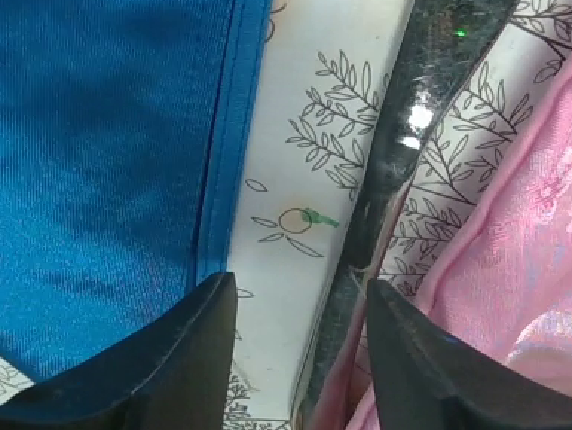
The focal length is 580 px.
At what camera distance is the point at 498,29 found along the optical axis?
126mm

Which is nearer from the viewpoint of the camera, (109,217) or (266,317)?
(109,217)

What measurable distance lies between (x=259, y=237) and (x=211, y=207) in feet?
0.05

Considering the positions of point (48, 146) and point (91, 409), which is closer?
point (91, 409)

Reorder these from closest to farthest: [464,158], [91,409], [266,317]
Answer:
[91,409] → [464,158] → [266,317]

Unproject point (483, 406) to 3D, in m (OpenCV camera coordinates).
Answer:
(0.024, 0.023, 0.070)

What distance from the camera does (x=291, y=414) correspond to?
7.81 inches

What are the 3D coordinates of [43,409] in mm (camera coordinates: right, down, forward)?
(-28, 23, 68)

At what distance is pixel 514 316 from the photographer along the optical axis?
15.0 cm

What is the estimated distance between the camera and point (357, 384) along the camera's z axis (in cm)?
18.6

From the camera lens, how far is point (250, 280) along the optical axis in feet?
0.55

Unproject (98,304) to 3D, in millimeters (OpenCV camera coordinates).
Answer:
(-54, 26, 169)

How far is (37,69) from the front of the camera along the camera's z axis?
13.4 cm

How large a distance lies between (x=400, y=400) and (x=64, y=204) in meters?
0.10

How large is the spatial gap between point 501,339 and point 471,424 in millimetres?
102

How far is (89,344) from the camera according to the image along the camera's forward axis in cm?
17.5

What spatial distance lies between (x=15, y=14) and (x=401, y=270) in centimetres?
11.4

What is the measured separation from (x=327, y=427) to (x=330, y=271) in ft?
0.22

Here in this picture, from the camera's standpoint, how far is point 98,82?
13.5cm

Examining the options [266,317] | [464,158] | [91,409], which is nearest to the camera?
[91,409]

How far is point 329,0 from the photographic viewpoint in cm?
12.4

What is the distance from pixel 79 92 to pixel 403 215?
0.280ft

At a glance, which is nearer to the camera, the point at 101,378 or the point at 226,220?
the point at 101,378
